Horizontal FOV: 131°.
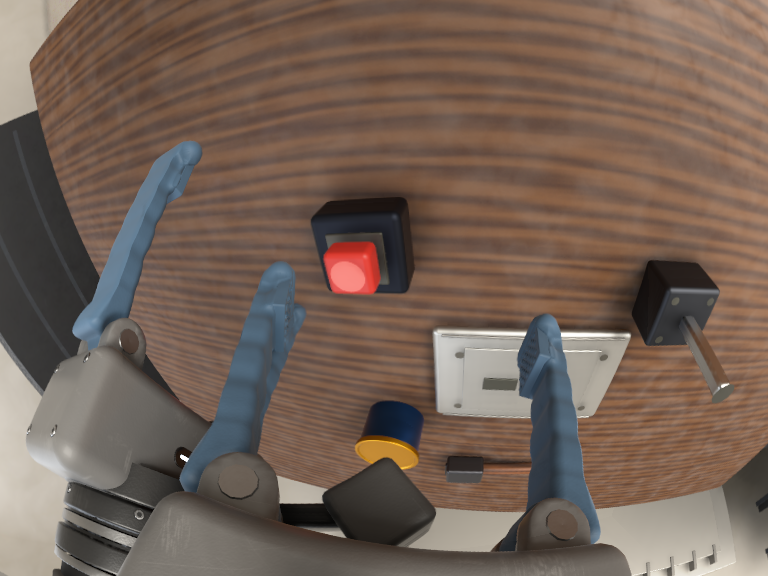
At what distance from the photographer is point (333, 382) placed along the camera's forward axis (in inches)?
21.07

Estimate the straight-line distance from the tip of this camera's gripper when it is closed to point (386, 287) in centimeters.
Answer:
15.9

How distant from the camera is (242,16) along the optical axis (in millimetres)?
240

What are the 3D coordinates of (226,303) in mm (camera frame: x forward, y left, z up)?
(487, 246, -24)

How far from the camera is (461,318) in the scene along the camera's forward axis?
39.8 centimetres

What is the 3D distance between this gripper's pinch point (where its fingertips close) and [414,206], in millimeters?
182

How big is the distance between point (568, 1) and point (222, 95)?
352mm

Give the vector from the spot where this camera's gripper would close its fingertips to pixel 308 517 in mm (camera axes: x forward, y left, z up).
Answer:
(-97, 36, -52)

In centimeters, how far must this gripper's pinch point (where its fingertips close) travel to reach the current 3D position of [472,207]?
18.3

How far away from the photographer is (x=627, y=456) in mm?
506

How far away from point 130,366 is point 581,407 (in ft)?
1.71

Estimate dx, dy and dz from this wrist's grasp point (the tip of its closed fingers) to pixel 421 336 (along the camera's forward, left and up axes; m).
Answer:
(0.254, -0.033, -0.049)

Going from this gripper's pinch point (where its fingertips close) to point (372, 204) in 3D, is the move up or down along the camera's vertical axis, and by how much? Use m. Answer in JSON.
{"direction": "up", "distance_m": 0.093}

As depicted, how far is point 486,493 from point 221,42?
971 millimetres

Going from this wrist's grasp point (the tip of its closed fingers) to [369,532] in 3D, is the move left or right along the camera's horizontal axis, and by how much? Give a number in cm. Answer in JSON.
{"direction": "left", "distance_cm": 1.9}

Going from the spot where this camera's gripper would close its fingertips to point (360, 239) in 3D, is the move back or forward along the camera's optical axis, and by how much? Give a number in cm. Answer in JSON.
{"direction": "forward", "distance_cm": 12.8}

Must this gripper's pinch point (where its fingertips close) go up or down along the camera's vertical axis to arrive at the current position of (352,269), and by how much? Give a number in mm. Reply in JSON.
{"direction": "up", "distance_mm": 30}

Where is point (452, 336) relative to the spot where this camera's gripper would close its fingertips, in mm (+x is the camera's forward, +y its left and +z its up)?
(218, -67, -44)

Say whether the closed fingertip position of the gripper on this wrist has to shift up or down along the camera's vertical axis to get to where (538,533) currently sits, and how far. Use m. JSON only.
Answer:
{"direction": "down", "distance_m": 0.043}

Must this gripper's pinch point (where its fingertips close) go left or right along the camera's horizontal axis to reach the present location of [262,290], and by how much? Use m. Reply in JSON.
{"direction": "left", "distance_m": 0.071}
